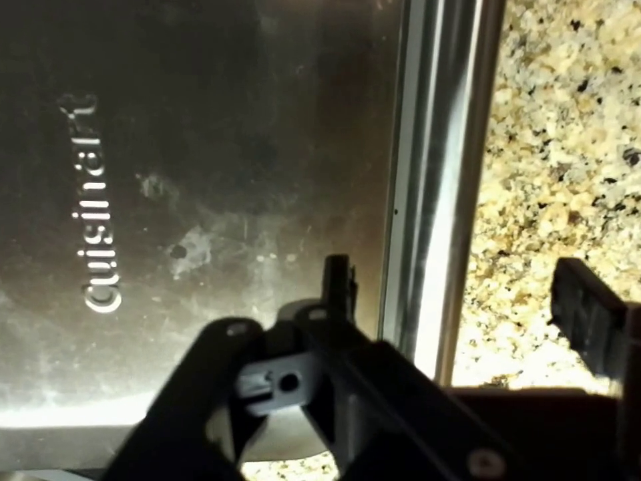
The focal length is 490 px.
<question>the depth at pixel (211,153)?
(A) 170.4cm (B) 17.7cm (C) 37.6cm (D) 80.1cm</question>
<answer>B</answer>
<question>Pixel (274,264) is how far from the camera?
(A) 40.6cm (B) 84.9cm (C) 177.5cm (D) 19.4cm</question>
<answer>D</answer>
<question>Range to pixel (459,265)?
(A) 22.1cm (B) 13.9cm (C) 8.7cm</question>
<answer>B</answer>
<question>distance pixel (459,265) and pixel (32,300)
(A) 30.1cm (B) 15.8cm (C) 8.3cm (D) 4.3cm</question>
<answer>B</answer>
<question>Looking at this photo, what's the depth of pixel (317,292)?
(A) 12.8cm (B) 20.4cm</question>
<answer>B</answer>
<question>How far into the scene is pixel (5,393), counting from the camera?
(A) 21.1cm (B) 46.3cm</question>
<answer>A</answer>
